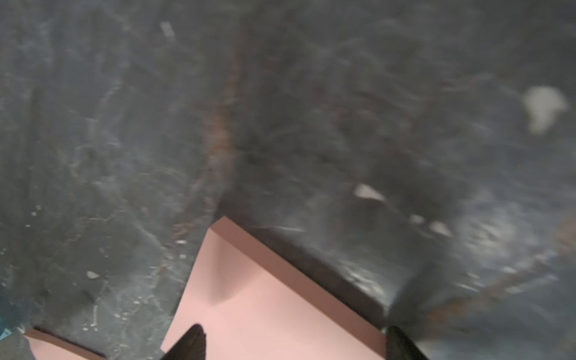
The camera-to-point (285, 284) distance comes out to 94 millimeters.
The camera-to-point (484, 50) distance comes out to 65 millimeters.
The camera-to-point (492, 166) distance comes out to 71 millimeters.
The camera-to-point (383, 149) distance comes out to 79 millimeters.
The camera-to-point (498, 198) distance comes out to 72 millimeters.
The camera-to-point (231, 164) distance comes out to 100 millimeters.
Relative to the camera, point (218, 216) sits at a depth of 109 millimeters.
